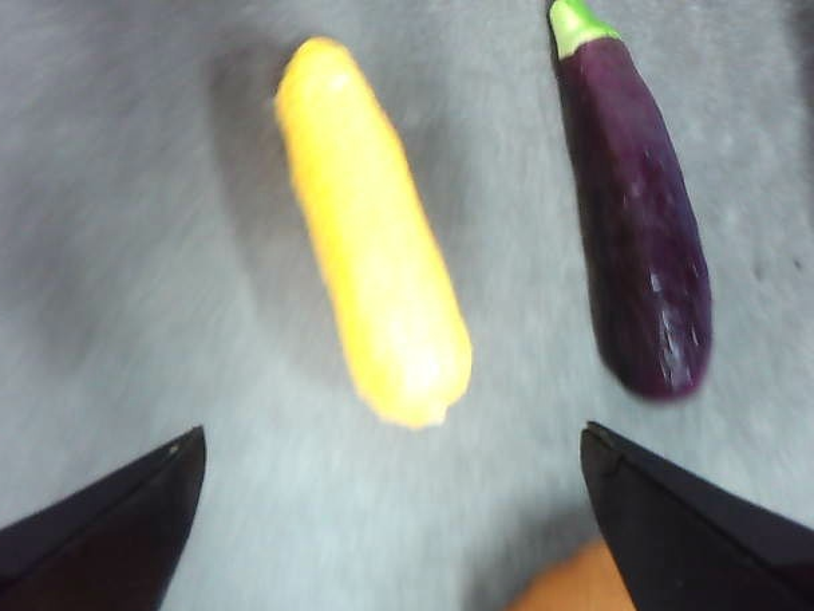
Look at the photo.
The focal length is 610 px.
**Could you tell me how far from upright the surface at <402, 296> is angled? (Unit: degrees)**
87°

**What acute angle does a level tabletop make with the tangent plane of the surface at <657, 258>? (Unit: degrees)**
23°

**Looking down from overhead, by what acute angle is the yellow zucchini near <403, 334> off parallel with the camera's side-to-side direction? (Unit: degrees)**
71°

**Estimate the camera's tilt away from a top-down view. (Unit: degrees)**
18°

